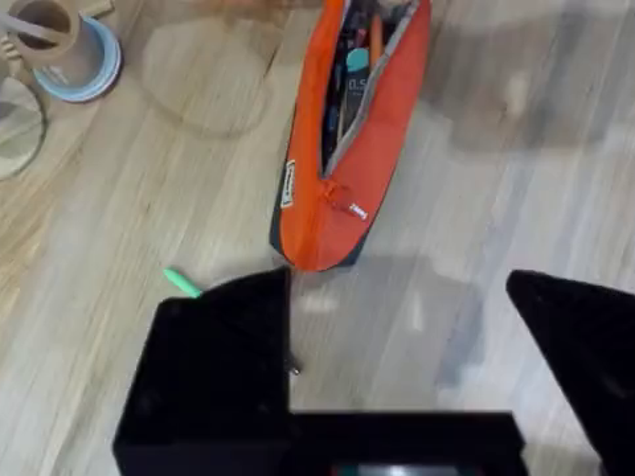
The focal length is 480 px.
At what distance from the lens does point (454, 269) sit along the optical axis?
0.41 metres

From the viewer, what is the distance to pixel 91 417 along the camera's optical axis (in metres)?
0.40

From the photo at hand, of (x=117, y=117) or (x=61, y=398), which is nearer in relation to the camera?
(x=61, y=398)

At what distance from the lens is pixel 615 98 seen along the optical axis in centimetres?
43.0

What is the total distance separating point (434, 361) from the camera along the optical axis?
1.321ft

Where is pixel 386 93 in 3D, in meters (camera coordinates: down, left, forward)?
(-0.106, -0.051, 0.358)

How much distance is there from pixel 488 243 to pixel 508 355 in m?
0.09

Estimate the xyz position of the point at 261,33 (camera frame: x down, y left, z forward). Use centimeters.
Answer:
(-18.9, 5.2, 44.5)

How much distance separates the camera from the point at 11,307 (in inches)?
16.39

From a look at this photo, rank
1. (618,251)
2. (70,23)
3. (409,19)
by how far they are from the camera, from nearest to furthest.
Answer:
(409,19)
(70,23)
(618,251)

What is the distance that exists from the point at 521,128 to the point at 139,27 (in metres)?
0.36

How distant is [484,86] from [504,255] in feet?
0.49

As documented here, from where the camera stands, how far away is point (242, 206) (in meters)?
0.42

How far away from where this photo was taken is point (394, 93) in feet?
1.19

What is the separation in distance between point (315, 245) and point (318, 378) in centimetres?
12.5

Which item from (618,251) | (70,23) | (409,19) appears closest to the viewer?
(409,19)

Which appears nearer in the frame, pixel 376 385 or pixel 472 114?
pixel 376 385

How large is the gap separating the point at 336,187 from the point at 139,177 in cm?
20.2

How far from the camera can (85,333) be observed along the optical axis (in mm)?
412

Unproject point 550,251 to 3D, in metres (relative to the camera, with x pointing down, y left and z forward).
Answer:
(0.012, -0.194, 0.413)

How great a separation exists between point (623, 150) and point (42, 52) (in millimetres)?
487

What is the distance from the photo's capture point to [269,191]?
1.396 feet

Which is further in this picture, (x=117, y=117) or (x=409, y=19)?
(x=117, y=117)
